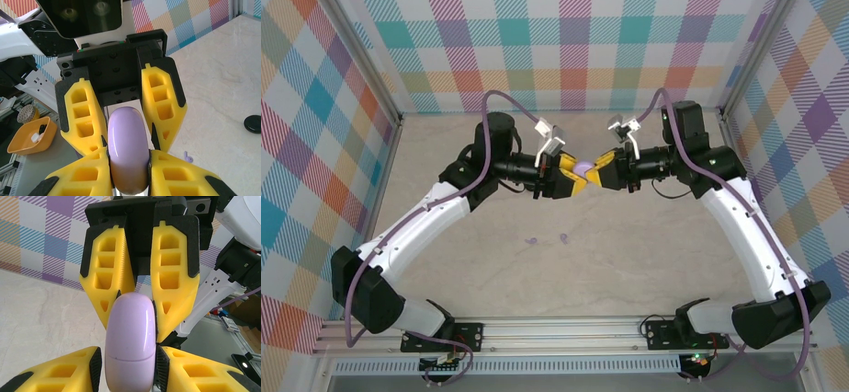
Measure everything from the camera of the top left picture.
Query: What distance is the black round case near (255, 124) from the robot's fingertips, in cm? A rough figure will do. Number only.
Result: 43
